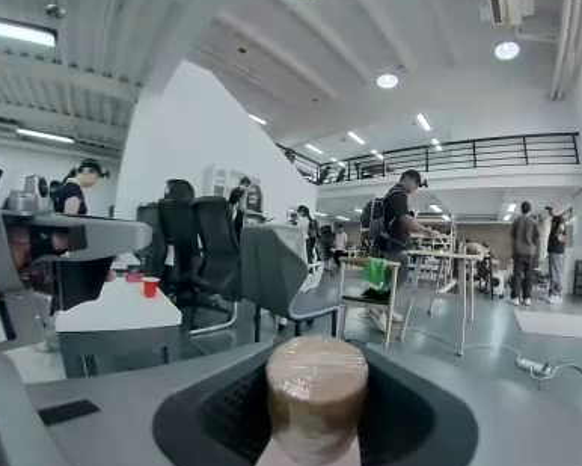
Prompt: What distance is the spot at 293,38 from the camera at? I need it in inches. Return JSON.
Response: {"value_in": 204.6}

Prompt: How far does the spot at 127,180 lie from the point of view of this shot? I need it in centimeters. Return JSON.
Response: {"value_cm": 236.1}

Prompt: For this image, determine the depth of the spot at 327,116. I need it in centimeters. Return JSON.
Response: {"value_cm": 770.7}

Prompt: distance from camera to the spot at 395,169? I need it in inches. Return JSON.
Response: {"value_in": 260.5}

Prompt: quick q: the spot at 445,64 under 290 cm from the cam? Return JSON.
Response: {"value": false}

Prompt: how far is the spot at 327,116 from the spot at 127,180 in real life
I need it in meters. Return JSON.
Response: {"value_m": 7.231}

